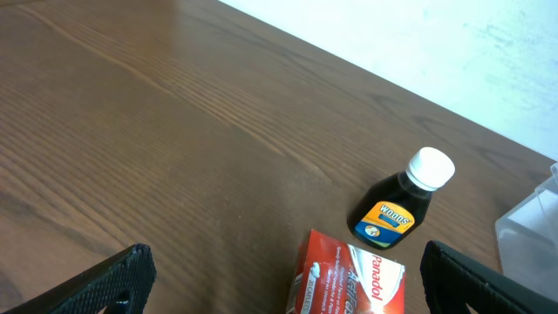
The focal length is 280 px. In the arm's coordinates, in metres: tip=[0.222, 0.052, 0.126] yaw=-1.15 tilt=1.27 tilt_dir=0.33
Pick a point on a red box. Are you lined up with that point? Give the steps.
Red box: at (347, 282)
Going straight down, the gripper lands: below the image
Error right in the image ~ 0.084 m
Error up in the image ~ 0.043 m
Image right, in the arm's axes = (cos(yaw), sin(yaw)) = (cos(-1.15), sin(-1.15)) = (0.408, -0.913)
Image up, in the arm's axes = (-sin(yaw), cos(yaw)) = (0.913, 0.408)
Move = error right * image right + error up * image up = 0.084 * (0.408, -0.913) + 0.043 * (0.913, 0.408) = (0.074, -0.059) m
Goal = tip + move = (0.222, 0.052) + (0.074, -0.059) = (0.296, -0.007) m
Distance to move = sqrt(0.074**2 + (-0.059)**2) = 0.095 m
Lined up (within 0.02 m)? 0.095 >= 0.02, so no
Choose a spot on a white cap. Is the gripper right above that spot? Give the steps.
White cap: at (431, 169)
Going straight down, the gripper lands: below the image
Error right in the image ~ 0.127 m
Error up in the image ~ 0.102 m
Image right, in the arm's axes = (cos(yaw), sin(yaw)) = (cos(-1.15), sin(-1.15)) = (0.408, -0.913)
Image up, in the arm's axes = (-sin(yaw), cos(yaw)) = (0.913, 0.408)
Move = error right * image right + error up * image up = 0.127 * (0.408, -0.913) + 0.102 * (0.913, 0.408) = (0.145, -0.074) m
Goal = tip + move = (0.222, 0.052) + (0.145, -0.074) = (0.367, -0.022) m
Distance to move = sqrt(0.145**2 + (-0.074)**2) = 0.163 m
Lined up (within 0.02 m)? 0.163 >= 0.02, so no
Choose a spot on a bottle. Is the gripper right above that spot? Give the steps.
Bottle: at (388, 214)
Going straight down, the gripper lands: below the image
Error right in the image ~ 0.124 m
Error up in the image ~ 0.099 m
Image right, in the arm's axes = (cos(yaw), sin(yaw)) = (cos(-1.15), sin(-1.15)) = (0.408, -0.913)
Image up, in the arm's axes = (-sin(yaw), cos(yaw)) = (0.913, 0.408)
Move = error right * image right + error up * image up = 0.124 * (0.408, -0.913) + 0.099 * (0.913, 0.408) = (0.141, -0.073) m
Goal = tip + move = (0.222, 0.052) + (0.141, -0.073) = (0.363, -0.021) m
Distance to move = sqrt(0.141**2 + (-0.073)**2) = 0.159 m
Lined up (within 0.02 m)? 0.159 >= 0.02, so no
